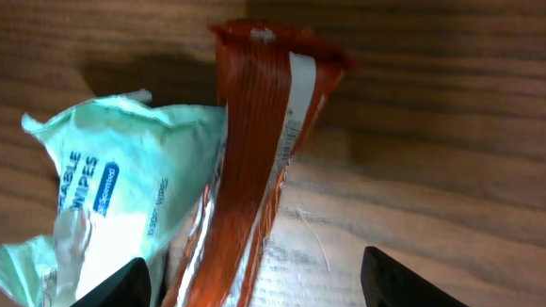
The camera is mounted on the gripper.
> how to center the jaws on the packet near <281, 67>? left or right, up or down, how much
Adjust 1.0 centimetres to the right and 6.0 centimetres up.
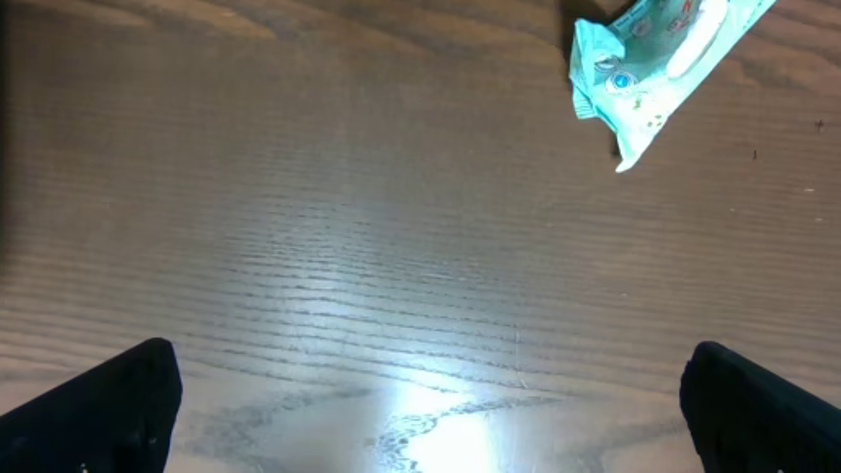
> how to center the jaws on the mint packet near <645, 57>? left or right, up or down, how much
Adjust 9.8 centimetres to the right and 1.9 centimetres up.
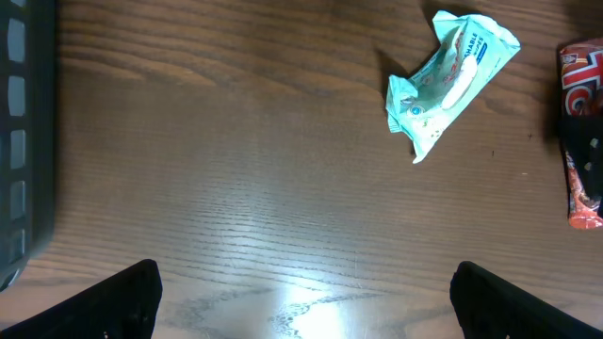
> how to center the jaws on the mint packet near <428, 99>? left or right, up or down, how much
Adjust 9.7 centimetres to the right and 1.7 centimetres up.
